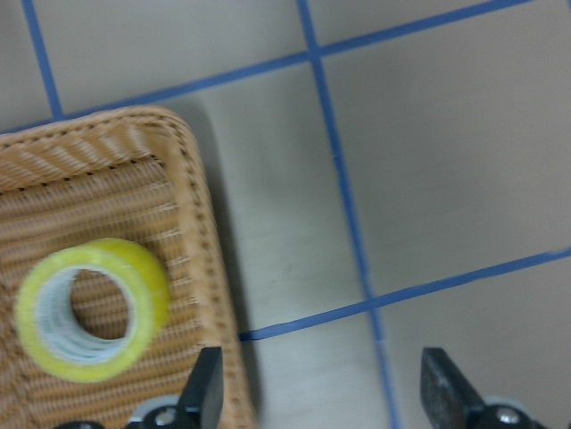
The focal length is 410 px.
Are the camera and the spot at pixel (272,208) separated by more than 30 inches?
no

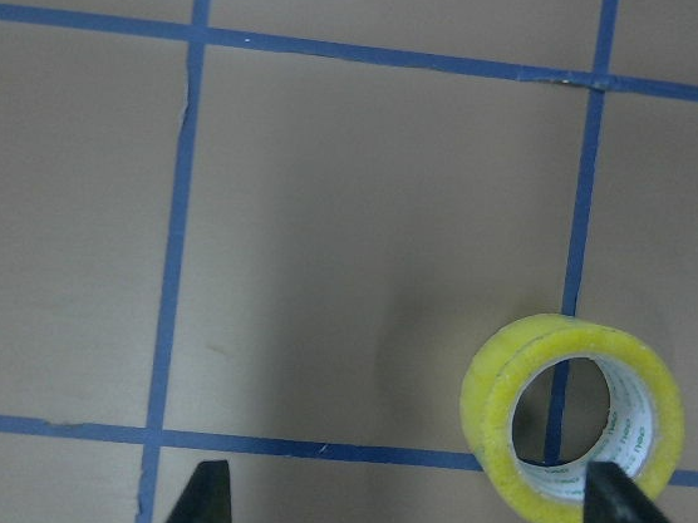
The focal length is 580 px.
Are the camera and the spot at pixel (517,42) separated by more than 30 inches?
no

